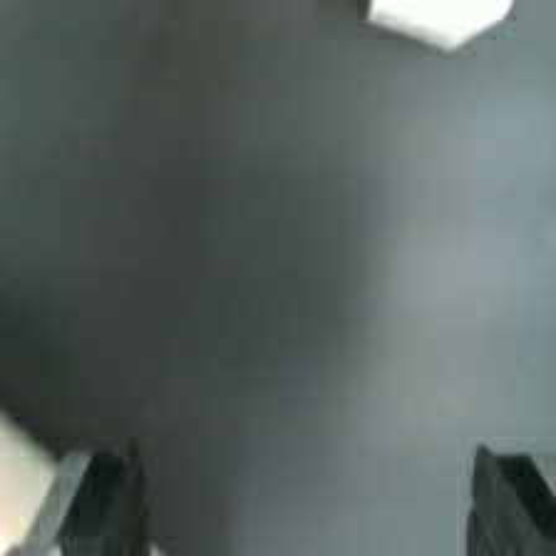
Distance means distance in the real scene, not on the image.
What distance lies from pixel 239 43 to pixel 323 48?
30mm

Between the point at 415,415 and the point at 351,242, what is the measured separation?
46mm

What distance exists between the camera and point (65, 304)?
0.138 meters

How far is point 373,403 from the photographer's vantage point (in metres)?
0.148

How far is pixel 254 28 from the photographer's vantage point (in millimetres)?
136

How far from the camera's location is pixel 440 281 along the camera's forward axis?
148 mm

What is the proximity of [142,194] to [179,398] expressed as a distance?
0.043 m

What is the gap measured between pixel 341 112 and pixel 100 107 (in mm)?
84

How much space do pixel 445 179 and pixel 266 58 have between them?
70mm

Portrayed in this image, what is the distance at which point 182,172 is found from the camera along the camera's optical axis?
5.44 inches

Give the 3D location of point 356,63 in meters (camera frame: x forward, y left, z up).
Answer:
(0.141, -0.027, 0.043)

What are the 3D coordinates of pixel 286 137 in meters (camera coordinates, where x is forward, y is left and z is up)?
(0.140, -0.002, 0.027)

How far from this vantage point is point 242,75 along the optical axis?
13.7 centimetres

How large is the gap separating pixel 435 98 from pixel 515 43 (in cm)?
3.2

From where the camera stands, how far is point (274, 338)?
0.470ft

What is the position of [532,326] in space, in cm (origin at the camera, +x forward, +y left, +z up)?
(15.2, -9.7, -1.1)

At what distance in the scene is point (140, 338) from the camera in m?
0.140

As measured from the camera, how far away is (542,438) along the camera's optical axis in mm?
154
